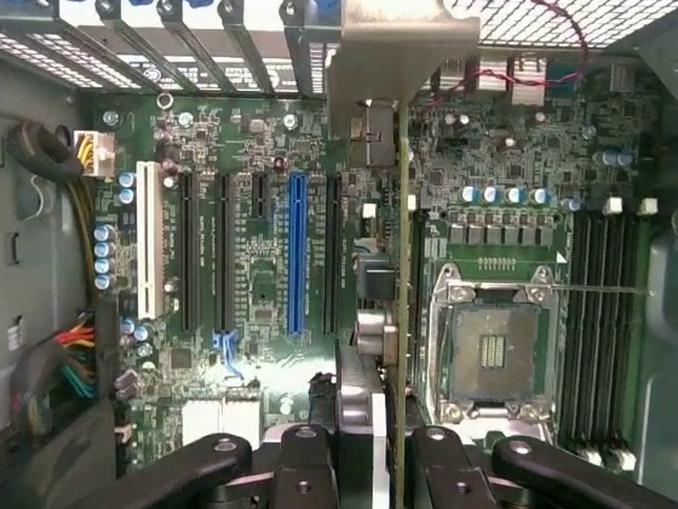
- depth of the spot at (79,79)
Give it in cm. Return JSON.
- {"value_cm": 23.1}
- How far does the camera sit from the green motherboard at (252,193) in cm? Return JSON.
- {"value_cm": 26.2}
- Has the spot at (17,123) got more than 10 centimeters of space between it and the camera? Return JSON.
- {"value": true}
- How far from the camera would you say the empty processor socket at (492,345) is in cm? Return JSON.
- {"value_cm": 28.2}
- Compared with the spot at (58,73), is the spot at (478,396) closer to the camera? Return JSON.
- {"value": false}
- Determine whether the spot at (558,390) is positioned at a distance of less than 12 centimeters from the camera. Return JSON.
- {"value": false}
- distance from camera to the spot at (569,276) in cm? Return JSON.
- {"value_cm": 28.0}
